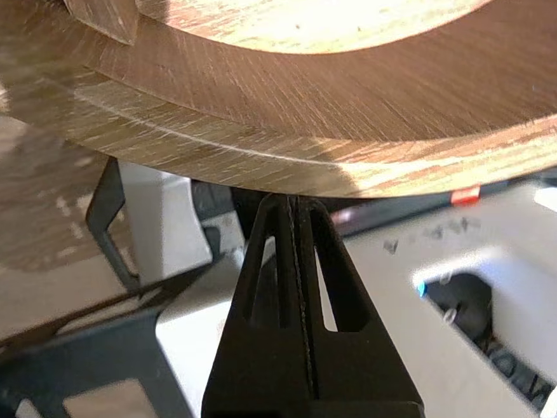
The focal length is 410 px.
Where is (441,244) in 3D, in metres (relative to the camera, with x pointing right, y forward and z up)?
(0.097, 0.253, -0.021)

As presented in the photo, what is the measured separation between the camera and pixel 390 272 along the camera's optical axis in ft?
0.784

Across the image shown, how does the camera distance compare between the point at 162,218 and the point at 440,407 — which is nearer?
the point at 440,407

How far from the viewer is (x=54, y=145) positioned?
2.243 ft

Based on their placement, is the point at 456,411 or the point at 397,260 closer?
the point at 456,411

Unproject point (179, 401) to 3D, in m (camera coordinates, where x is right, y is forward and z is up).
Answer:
(-0.069, 0.281, -0.134)

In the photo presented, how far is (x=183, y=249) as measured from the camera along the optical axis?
53.2 centimetres

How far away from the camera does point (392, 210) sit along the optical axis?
293mm

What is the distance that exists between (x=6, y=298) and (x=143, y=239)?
1.729ft

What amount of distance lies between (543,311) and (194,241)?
39.7 cm

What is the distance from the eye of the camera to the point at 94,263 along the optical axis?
0.839 m

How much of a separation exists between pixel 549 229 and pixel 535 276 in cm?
3.6

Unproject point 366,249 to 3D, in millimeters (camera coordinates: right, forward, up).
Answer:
(55, 266, -26)

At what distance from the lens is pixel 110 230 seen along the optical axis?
1.762 ft

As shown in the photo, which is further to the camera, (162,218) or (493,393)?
(162,218)

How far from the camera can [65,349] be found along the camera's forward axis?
0.847 feet

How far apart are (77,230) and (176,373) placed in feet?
2.006

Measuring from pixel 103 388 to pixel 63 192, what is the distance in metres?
0.559

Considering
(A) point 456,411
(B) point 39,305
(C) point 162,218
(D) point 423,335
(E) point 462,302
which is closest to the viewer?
(A) point 456,411

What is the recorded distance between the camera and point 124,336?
0.262 metres

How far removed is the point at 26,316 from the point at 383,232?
886 millimetres

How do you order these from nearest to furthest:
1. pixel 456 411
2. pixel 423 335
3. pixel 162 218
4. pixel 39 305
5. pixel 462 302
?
pixel 456 411 < pixel 423 335 < pixel 462 302 < pixel 162 218 < pixel 39 305

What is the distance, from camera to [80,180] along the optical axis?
0.732m
